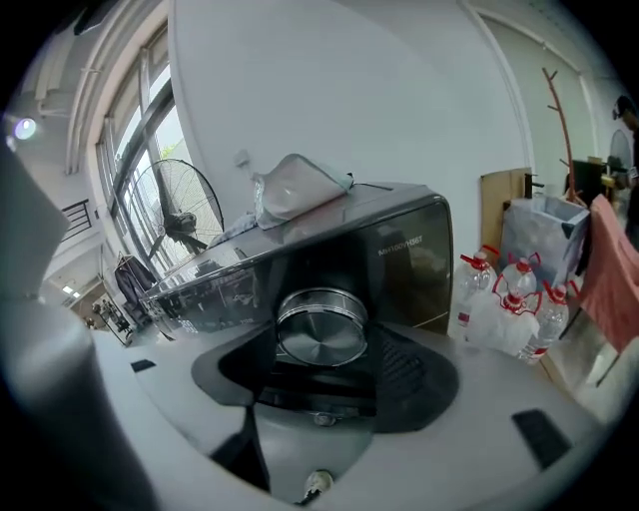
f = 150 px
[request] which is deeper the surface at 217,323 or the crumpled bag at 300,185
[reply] The crumpled bag at 300,185 is more distant.
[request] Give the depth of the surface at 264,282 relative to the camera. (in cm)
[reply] Roughly 9.7 centimeters from the viewpoint.
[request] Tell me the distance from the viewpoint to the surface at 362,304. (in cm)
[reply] 9.6 centimeters from the camera.
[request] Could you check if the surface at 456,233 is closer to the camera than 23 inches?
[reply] no
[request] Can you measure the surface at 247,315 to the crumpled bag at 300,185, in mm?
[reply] They're about 175 millimeters apart.
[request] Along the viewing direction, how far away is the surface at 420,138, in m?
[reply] 0.715 meters, roughly.
